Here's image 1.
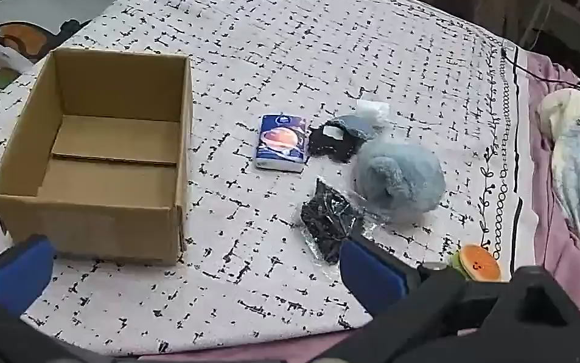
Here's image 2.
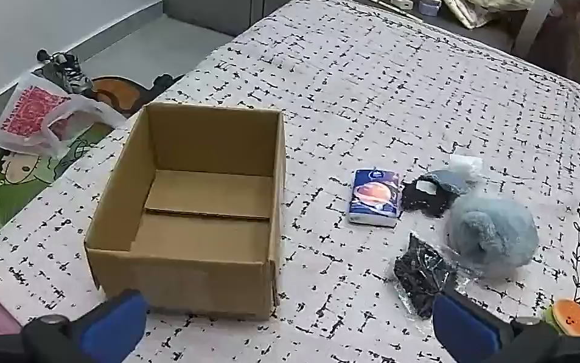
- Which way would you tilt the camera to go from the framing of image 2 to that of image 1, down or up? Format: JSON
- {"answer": "down"}
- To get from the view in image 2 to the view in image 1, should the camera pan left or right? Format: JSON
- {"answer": "right"}
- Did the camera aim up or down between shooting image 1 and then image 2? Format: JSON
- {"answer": "up"}
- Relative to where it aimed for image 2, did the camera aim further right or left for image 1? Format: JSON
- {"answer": "right"}
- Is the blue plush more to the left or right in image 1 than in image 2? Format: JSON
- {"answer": "left"}
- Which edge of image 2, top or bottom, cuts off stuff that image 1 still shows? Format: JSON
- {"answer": "bottom"}
